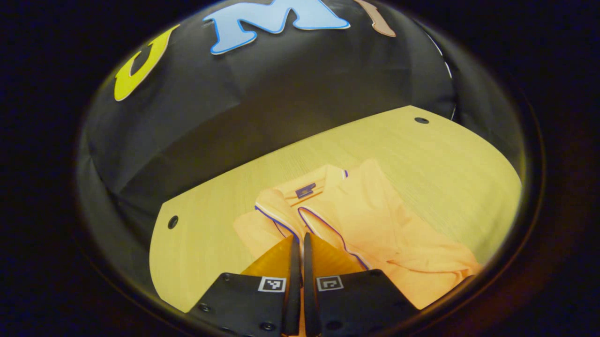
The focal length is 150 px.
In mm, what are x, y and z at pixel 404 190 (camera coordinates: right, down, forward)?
(182, 37, 213)

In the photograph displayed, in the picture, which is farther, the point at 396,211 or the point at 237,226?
the point at 237,226

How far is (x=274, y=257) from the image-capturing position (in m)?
0.094

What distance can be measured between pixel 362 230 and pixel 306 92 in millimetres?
380

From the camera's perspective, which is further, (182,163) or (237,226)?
(182,163)

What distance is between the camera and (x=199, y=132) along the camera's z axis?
33.7 centimetres

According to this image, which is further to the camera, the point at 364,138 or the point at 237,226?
the point at 364,138

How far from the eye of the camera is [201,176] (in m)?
0.417

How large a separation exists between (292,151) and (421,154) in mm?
339

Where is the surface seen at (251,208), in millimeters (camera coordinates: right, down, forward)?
(-97, 83, 284)

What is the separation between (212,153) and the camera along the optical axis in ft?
1.282

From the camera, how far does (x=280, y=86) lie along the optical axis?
320 mm

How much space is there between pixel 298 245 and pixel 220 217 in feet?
0.792

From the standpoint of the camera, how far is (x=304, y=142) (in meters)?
0.435

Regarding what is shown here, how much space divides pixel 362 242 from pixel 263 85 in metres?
0.414

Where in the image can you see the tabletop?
[450, 159]

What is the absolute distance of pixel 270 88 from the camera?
12.48 inches

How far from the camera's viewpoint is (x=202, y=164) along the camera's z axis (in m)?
0.398
